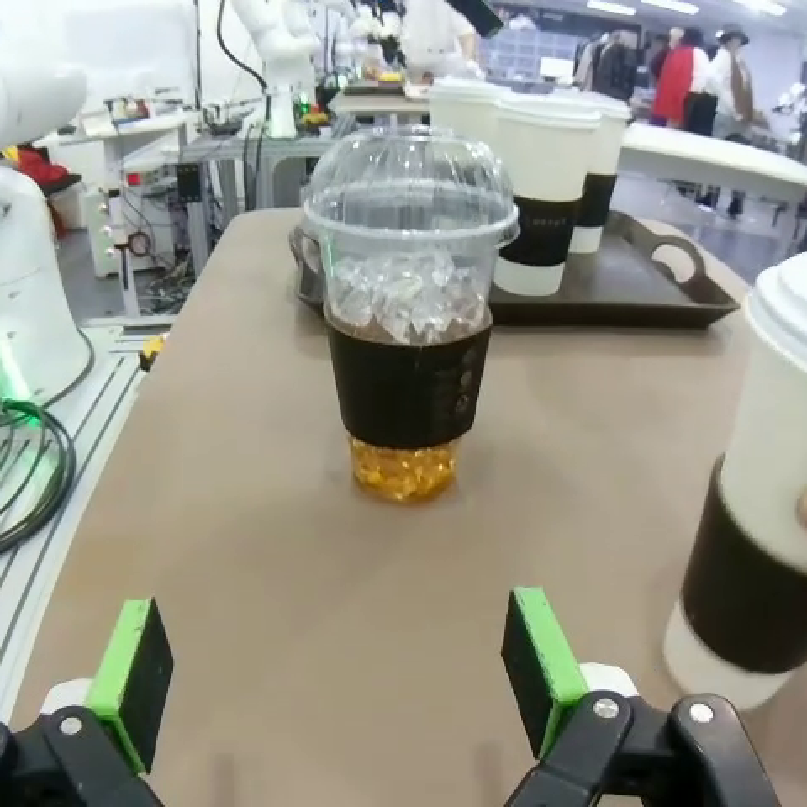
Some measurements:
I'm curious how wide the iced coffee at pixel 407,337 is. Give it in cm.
About 7.4cm across.
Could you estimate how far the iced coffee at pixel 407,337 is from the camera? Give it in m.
I'd say 0.249m.
